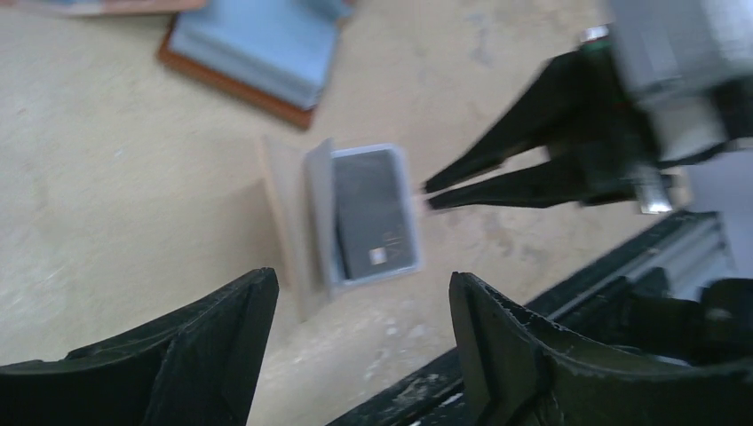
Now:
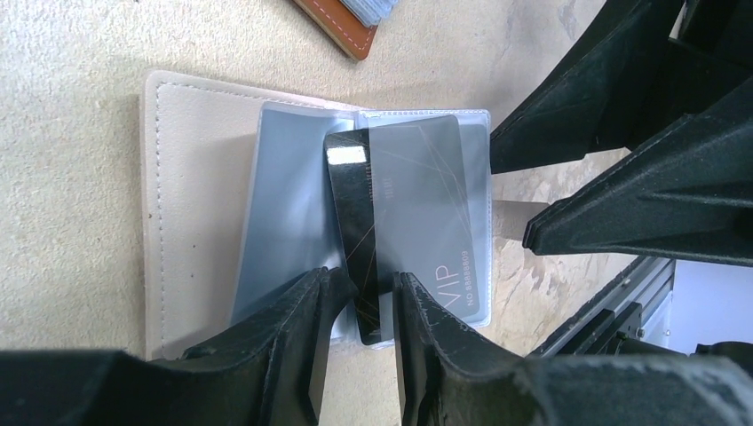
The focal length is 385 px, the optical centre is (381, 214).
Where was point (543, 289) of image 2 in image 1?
[516, 256]
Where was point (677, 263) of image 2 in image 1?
[728, 227]
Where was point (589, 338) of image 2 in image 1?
[595, 300]
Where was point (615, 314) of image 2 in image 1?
[632, 279]
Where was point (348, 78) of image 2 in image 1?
[304, 139]
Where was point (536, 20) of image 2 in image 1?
[448, 65]
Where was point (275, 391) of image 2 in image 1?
on the gripper
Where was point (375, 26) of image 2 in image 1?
[312, 108]
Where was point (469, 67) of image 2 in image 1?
[392, 111]
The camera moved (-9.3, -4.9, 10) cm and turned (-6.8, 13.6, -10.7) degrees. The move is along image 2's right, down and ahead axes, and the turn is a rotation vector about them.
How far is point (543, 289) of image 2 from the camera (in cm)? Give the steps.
In image 1: (516, 256)
Lens distortion: small
Without the rotation = (516, 256) rotated by (6.8, -13.6, 10.7) degrees = (414, 224)
Shift in x = 414 − 543 = -129 px
Pixels from centre = 414 − 381 = 33 px
Depth = (focal length × move right − pixels from centre × move ahead) ÷ shift = (385 × (-9.3) − 33 × 10) ÷ (-129) = (-3580.5 − 330) ÷ (-129) = -3910.5 ÷ (-129) = 30.3 cm
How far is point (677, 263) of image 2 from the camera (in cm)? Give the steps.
In image 1: (728, 227)
Lens distortion: small
Without the rotation = (728, 227) rotated by (6.8, -13.6, 10.7) degrees = (586, 229)
Shift in x = 586 − 677 = -91 px
Pixels from centre = 586 − 381 = 205 px
Depth = (focal length × move right − pixels from centre × move ahead) ÷ shift = (385 × (-9.3) − 205 × 10) ÷ (-91) = (-3580.5 − 2050) ÷ (-91) = -5630.5 ÷ (-91) = 61.9 cm
